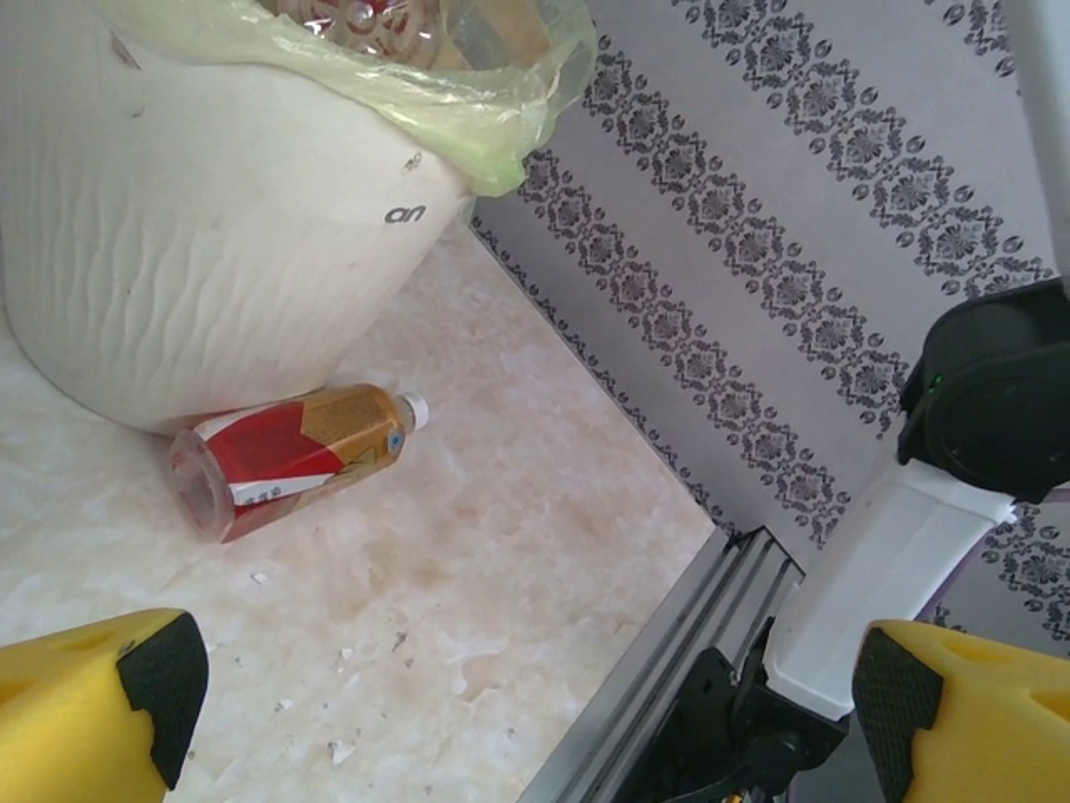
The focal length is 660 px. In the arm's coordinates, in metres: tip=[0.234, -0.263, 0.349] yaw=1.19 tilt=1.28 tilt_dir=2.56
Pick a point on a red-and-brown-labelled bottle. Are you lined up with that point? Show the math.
Red-and-brown-labelled bottle: at (246, 467)
Spot straight below the gripper: below the picture
Offset right in the picture: about -0.020 m
Offset up in the picture: about 0.196 m
Picture right, in the arm's axes = (cos(yaw), sin(yaw)) = (cos(1.19), sin(1.19)) = (0.372, 0.928)
Picture up, in the arm's axes = (-sin(yaw), cos(yaw)) = (-0.928, 0.372)
Move = offset right * picture right + offset up * picture up = -0.020 * (0.372, 0.928) + 0.196 * (-0.928, 0.372) = (-0.189, 0.054) m
Goal = tip + move = (0.234, -0.263) + (-0.189, 0.054) = (0.045, -0.209) m
Distance to move = sqrt((-0.189)^2 + 0.054^2) = 0.197 m
Lined up (within 0.02 m)? 0.197 >= 0.02, so no
